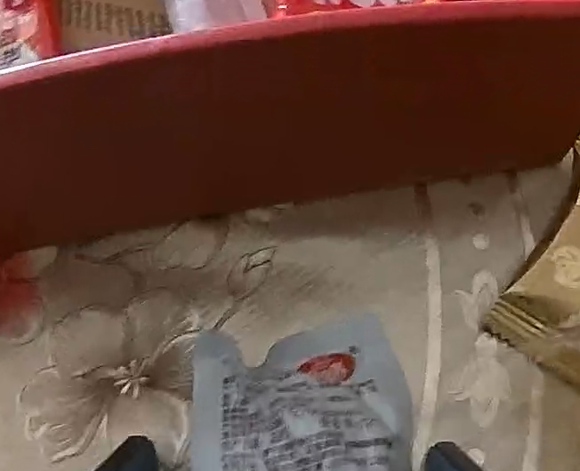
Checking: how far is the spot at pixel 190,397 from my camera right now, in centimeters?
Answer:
approx. 16.3 cm
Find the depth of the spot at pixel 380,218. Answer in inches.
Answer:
approx. 7.4 in
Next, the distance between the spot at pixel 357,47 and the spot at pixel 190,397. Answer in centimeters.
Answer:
approx. 9.4 cm
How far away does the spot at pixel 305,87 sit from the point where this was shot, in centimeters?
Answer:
approx. 14.5 cm
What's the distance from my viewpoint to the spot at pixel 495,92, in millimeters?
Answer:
approx. 158 mm
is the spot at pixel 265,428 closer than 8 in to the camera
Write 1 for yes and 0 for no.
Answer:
1
